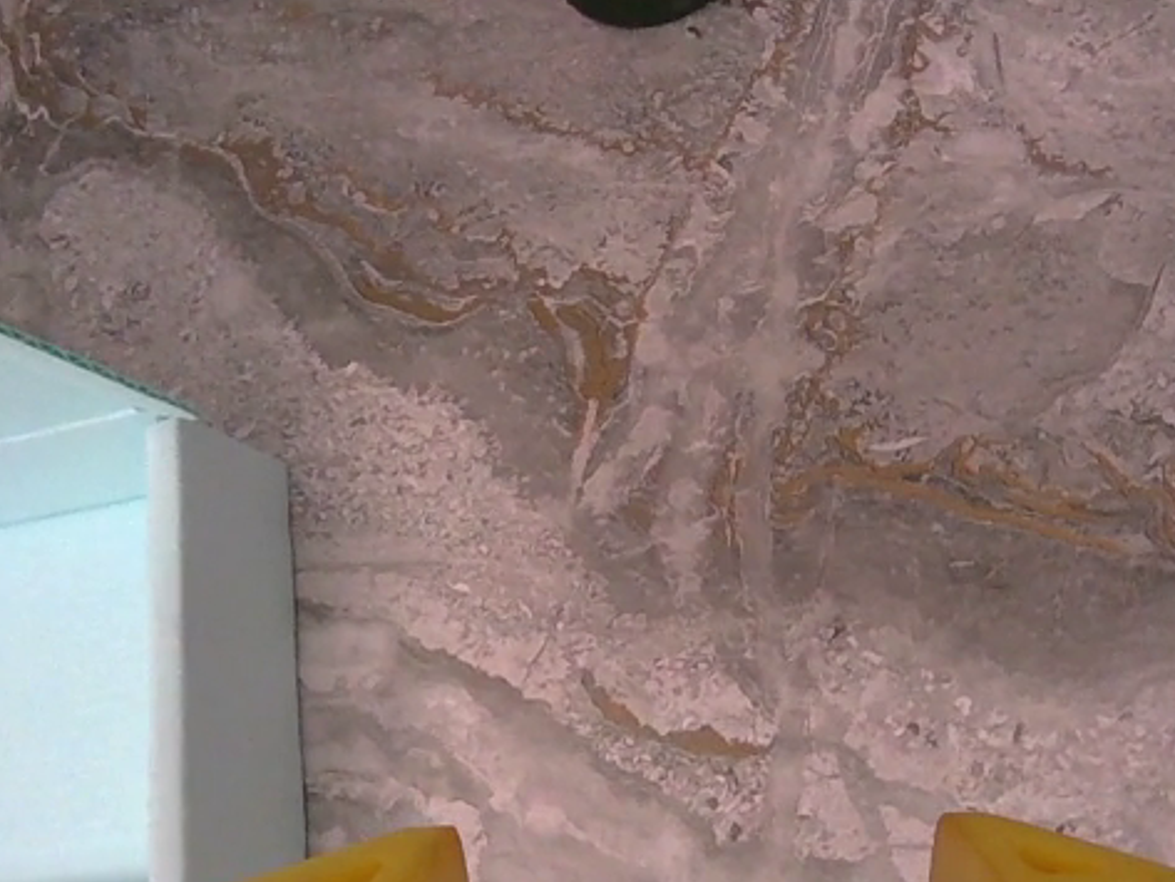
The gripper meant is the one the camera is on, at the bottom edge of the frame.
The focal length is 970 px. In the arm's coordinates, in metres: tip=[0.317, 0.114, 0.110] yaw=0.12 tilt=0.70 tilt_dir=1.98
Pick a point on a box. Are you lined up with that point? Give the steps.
Box: at (98, 771)
Going straight down, the gripper lands at: (815, 795)
Error right in the picture: about -0.159 m
Error up in the picture: about 0.005 m
Picture right, in the arm's axes = (cos(yaw), sin(yaw)) = (cos(0.12), sin(0.12)) = (0.993, 0.120)
Picture up, in the arm's axes = (-sin(yaw), cos(yaw)) = (-0.120, 0.993)
Move = error right * picture right + error up * picture up = -0.159 * (0.993, 0.120) + 0.005 * (-0.120, 0.993) = (-0.158, -0.014) m
New position = tip + move = (0.317, 0.114) + (-0.158, -0.014) = (0.159, 0.100) m
Distance to move = sqrt((-0.158)^2 + (-0.014)^2) = 0.159 m
Lined up (within 0.02 m)? 0.159 >= 0.02, so no
